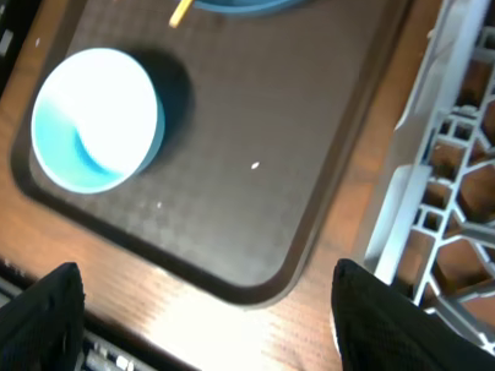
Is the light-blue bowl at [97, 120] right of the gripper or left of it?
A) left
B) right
A)
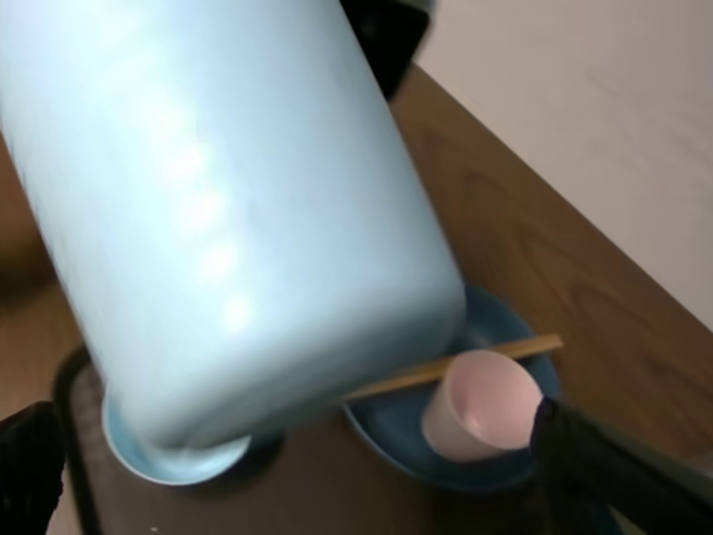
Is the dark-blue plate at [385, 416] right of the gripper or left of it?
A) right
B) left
A)
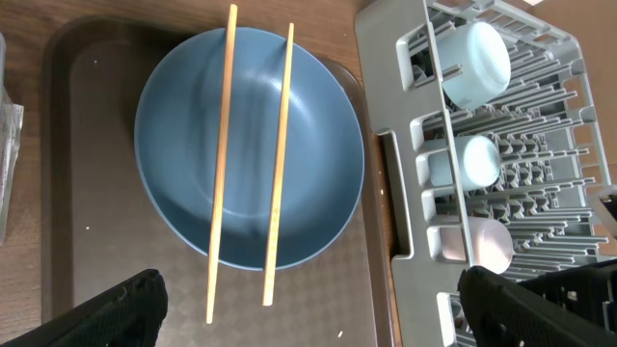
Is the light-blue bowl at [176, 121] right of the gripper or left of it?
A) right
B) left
B)
